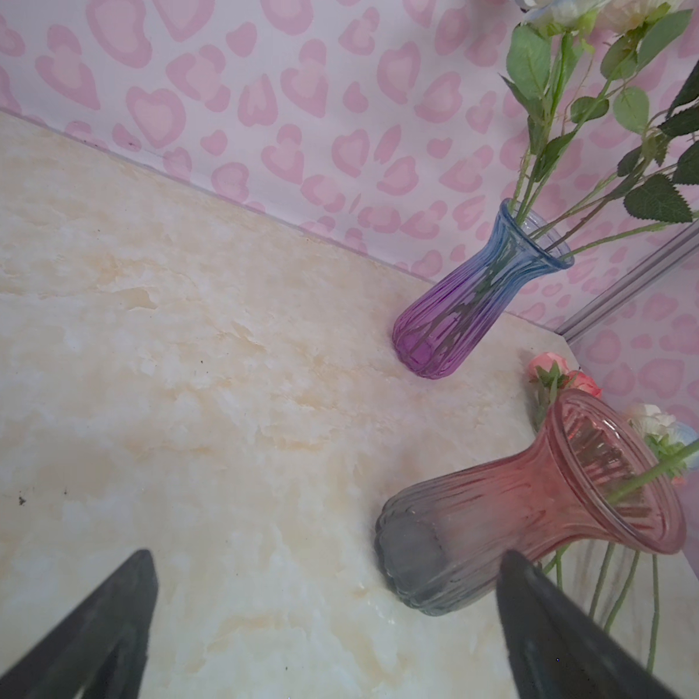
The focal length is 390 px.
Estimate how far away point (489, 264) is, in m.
0.456
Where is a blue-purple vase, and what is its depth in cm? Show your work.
Location: (462, 303)
Opposite edges: (405, 365), (532, 239)
Size in the image = sqrt((532 - 405)**2 + (365 - 239)**2) = 179 px
Real size ~ 21.2 cm
Depth = focal length * real size / size in the image = 390 * 21.2 / 179 = 46.2 cm
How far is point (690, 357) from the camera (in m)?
0.707
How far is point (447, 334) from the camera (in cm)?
50.7
